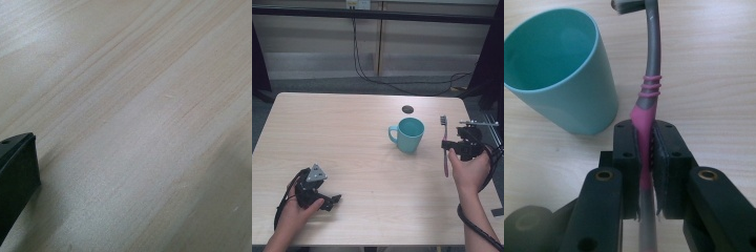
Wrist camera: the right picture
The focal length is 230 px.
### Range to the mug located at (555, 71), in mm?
242 millimeters

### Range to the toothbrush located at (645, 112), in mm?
95 millimeters

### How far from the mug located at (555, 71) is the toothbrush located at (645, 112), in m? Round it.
0.18 meters

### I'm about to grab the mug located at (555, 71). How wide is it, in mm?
74 millimeters

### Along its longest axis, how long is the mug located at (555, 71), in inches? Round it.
5 inches

